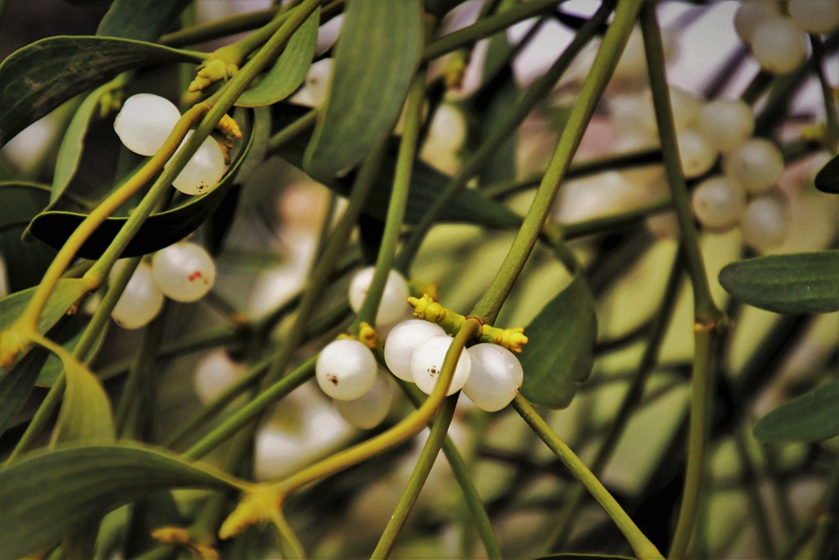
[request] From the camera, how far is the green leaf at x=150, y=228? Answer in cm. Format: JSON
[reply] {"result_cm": 15.4}
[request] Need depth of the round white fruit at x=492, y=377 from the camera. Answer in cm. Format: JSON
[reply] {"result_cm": 15.1}
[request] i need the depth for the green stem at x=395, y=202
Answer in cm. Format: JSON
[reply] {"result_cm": 17.3}
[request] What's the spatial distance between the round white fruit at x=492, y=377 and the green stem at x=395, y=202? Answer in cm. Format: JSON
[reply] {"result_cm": 3.4}
